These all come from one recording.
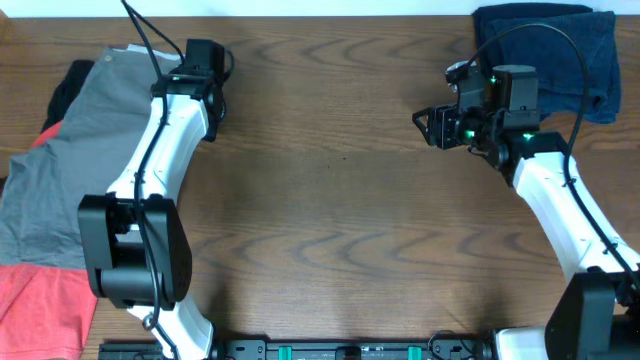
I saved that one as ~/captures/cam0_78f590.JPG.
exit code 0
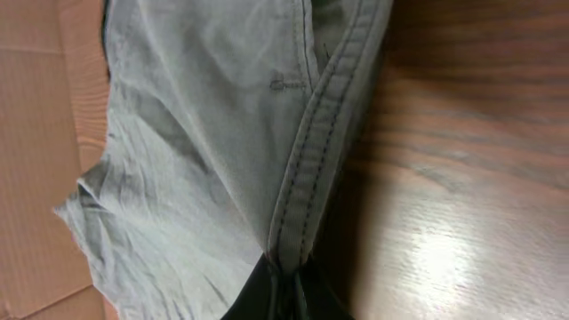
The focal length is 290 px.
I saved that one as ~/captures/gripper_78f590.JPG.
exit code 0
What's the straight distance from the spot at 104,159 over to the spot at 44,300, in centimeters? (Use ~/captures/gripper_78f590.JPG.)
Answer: 27.1
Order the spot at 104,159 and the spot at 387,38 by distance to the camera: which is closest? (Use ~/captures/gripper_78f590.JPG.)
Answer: spot at 387,38
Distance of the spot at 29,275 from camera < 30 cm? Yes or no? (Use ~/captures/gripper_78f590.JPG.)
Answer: no
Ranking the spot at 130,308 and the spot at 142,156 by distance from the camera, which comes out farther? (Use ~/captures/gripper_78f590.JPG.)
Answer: spot at 130,308
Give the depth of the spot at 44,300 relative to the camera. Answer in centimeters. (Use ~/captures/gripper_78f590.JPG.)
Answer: 45.0
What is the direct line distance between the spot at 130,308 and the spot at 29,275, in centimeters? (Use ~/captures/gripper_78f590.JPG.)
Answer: 16.3
